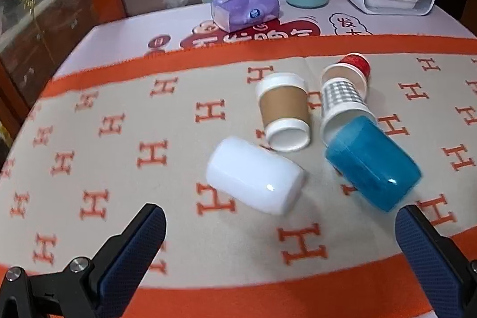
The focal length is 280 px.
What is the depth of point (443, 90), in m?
0.446
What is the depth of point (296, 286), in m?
0.245
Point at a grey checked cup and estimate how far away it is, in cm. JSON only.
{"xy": [343, 100], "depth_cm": 33.1}
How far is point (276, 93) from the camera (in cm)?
34.8
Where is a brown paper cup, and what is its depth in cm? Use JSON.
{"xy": [283, 111], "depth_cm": 33.3}
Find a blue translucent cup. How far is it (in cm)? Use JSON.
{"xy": [372, 169], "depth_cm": 28.3}
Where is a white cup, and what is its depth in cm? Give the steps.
Position in the image: (254, 180)
Edge pixels: (242, 202), (267, 149)
Apparent size = sqrt((267 - 242)**2 + (202 - 149)**2) = 59 px
Physical size ~ 6.2 cm
Distance = focal length * physical size / apparent size = 280 * 6.2 / 59 = 29.4 cm
